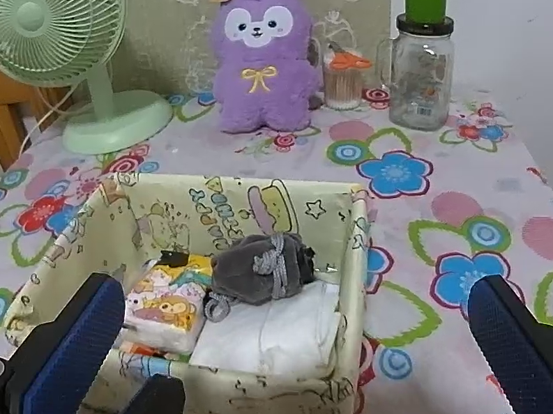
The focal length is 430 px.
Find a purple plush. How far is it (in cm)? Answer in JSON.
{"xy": [265, 81], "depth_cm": 52.5}
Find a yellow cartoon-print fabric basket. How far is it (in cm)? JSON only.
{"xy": [133, 216], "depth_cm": 32.1}
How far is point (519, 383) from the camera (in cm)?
7.4
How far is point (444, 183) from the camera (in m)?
0.434
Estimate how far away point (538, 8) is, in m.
0.564
